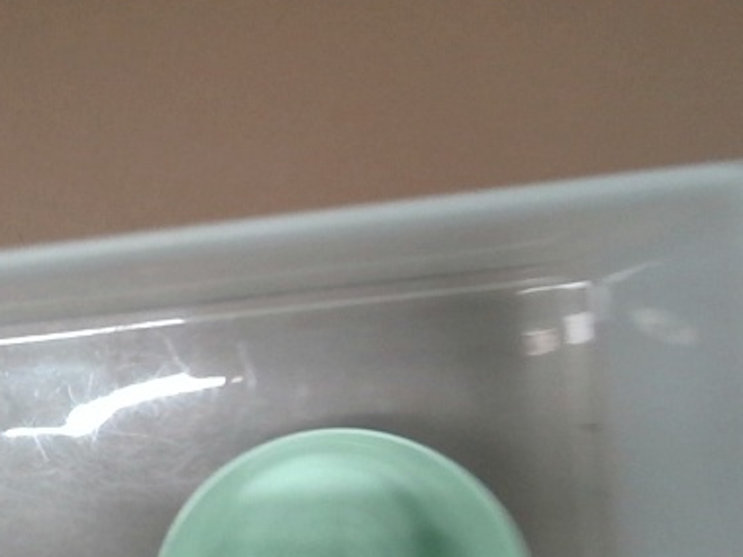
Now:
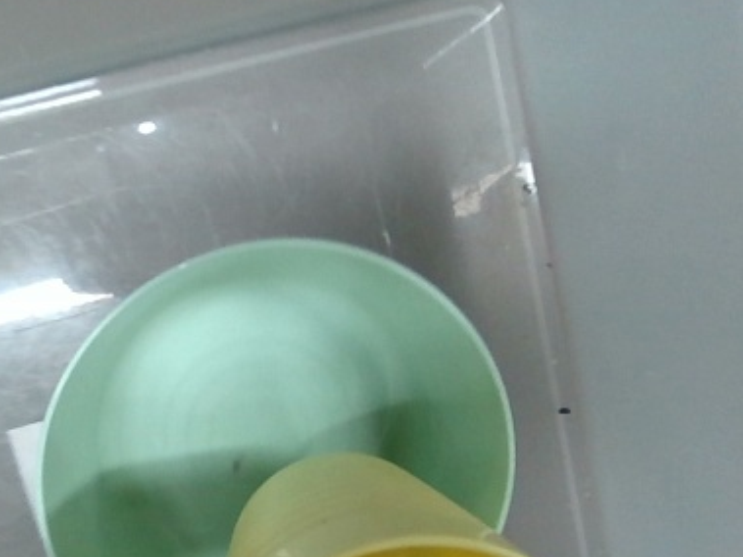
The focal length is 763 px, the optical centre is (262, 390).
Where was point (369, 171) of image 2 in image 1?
[457, 397]
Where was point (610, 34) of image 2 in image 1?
[664, 335]
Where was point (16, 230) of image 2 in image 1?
[167, 406]
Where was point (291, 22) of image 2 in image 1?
[408, 276]
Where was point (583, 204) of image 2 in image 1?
[634, 453]
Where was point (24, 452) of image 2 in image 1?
out of view
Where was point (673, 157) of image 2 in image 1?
[704, 447]
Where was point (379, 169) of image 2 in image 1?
[465, 396]
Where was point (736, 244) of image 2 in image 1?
out of view
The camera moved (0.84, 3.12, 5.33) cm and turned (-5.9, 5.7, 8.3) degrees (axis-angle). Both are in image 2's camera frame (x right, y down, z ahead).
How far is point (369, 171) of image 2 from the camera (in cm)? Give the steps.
Match in image 1: (457, 397)
Lens distortion: small
Without the rotation = (457, 397) rotated by (5.9, -5.7, -8.3) degrees = (372, 297)
Parallax in y = 297 - 171 = 126 px
Pixels from centre = 297 - 390 = -93 px
Depth = (focal length * move down - pixels from centre * move ahead) / parallax = (763 * 3.12 - (-93) * 5.33) / 126 = (2380.56 - (-495.69)) / 126 = 2876.25 / 126 = 22.8 cm
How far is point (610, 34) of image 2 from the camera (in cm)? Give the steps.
Match in image 1: (664, 335)
Lens distortion: small
Without the rotation = (664, 335) rotated by (5.9, -5.7, -8.3) degrees = (560, 209)
Parallax in y = 209 - 34 = 175 px
Pixels from centre = 209 - 390 = -181 px
Depth = (focal length * move down - pixels from centre * move ahead) / parallax = (763 * 3.12 - (-181) * 5.33) / 175 = (2380.56 - (-964.73)) / 175 = 3345.29 / 175 = 19.1 cm
